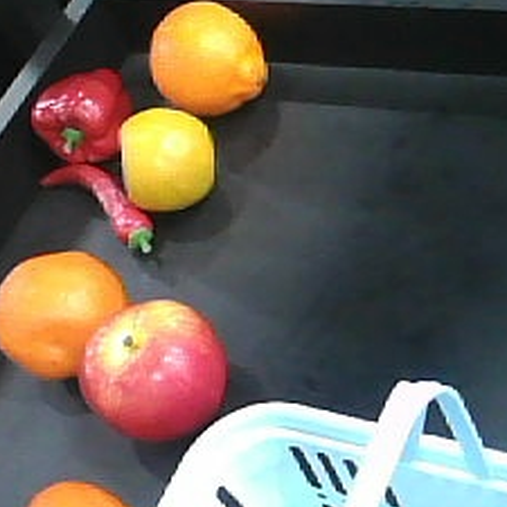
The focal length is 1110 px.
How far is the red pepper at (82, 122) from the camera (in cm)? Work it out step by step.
Physical size ≈ 7.7 cm
Endpoints: (82, 73), (82, 161)
Size in pixels = 161 - 73 = 88 px
Depth = focal length × physical size / size in pixels = 1110 × 7.7 / 88 = 97.1 cm
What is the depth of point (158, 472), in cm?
77.4
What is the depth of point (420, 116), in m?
0.908
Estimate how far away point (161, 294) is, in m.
0.876
